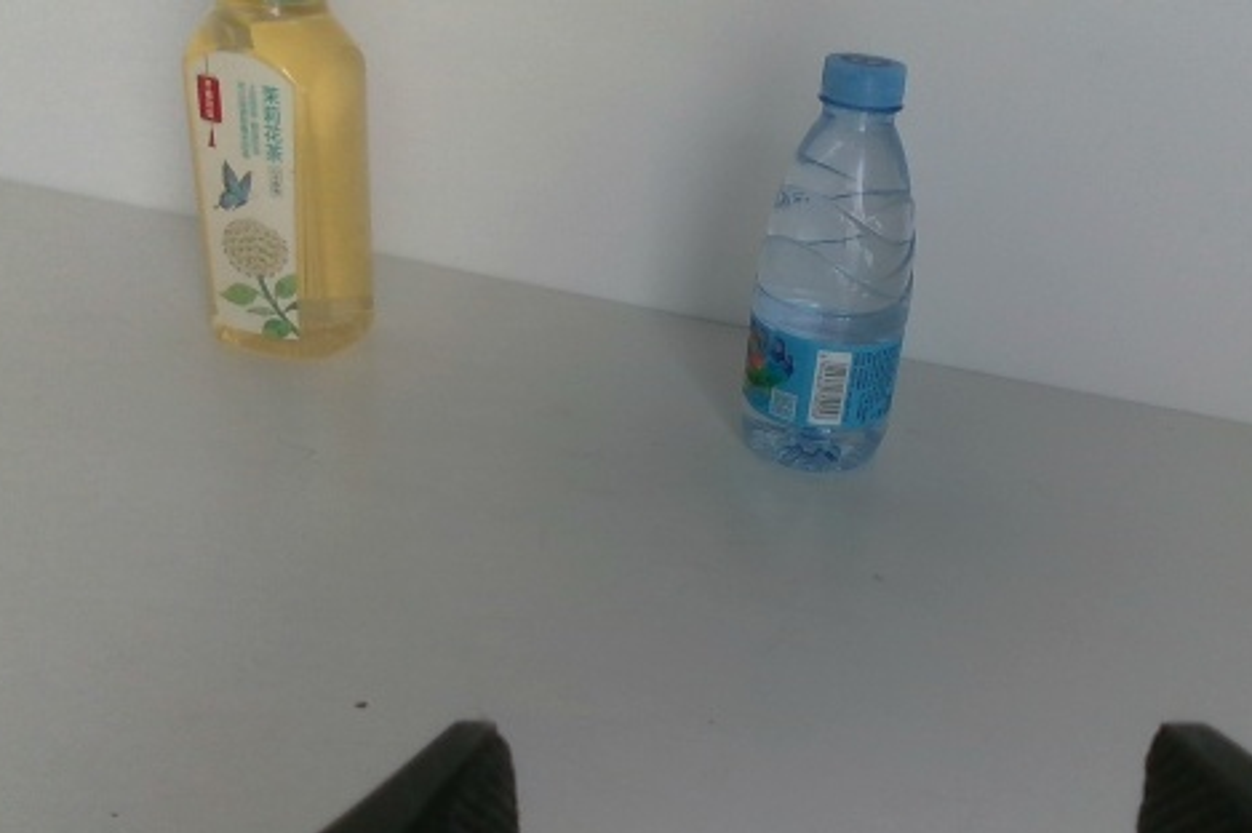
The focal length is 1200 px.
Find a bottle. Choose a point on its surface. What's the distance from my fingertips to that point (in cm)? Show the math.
Where the fingertips would meet: pixel (828, 812), depth ≈ 11.9 cm
Bottle: pixel (834, 289), depth ≈ 48.3 cm
Ahead = object depth - fingertip depth = 48.3 - 11.9 = 36.4 cm
Right of the fingertips ≈ 2.5 cm
Down from the fingertips ≈ -11.1 cm
Distance = √(ahead² + right² + down²) = √(36.4² + 2.5² + (-11.1)²) = 38.1 cm
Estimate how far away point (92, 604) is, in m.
0.383
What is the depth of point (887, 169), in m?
0.476
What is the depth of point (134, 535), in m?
0.419
